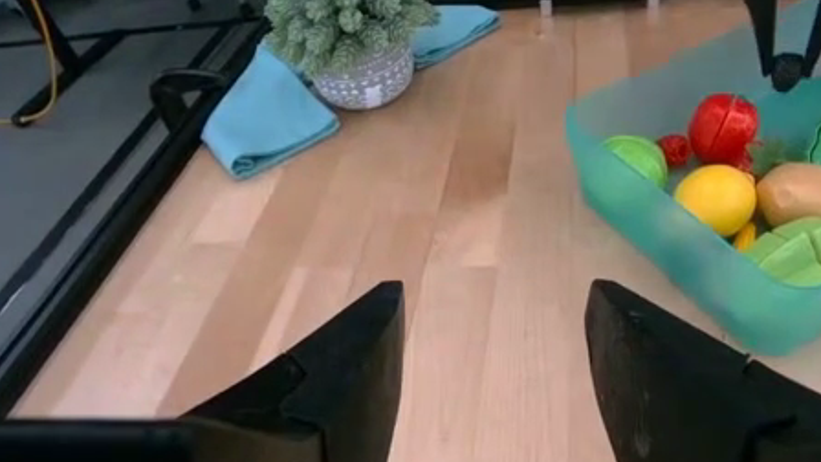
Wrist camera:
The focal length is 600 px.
Operator: What's the z-distance of the yellow lemon at <717, 189> from the camera? I need it in cm.
Robot: 34.1 cm from the camera.
Operator: What's the z-distance of the tan potato from the camera? I need it in cm.
Robot: 33.5 cm from the camera.
Operator: What's the z-distance of the red tomato at <721, 131> from the camera? I need it in cm.
Robot: 39.1 cm from the camera.
Operator: gripper to the yellow lemon at <717, 189>: go left or go right?
Robot: Right, judging by the image.
Operator: Is the tan potato on the gripper's right or left side?
Robot: Easy: right.
Operator: How much left-right adjustment before the fingers are lined up with the red tomato at <721, 131>? I need it in cm.
Robot: 17.5 cm right, roughly.
